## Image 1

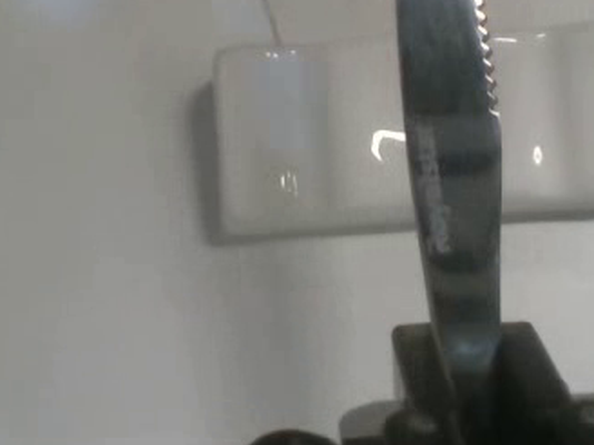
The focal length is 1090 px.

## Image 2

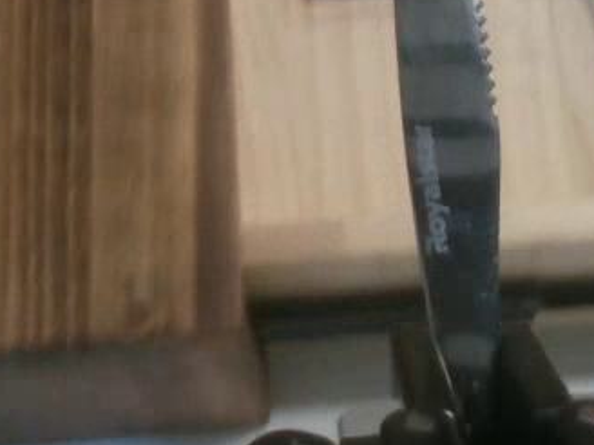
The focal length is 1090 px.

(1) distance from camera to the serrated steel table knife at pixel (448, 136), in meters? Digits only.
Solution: 0.165
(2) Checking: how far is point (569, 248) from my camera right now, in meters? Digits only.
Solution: 0.394
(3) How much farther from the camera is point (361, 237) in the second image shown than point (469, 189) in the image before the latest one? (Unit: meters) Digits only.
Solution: 0.214
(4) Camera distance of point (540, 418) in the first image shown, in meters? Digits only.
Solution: 0.146
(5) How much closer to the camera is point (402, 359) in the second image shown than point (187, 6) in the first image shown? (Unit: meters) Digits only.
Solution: 0.122
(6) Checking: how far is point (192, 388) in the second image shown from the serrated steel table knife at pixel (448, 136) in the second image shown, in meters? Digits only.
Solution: 0.258
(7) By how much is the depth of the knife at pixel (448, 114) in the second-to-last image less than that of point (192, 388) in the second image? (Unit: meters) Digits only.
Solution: 0.240
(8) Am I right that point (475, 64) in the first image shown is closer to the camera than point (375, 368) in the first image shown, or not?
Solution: yep
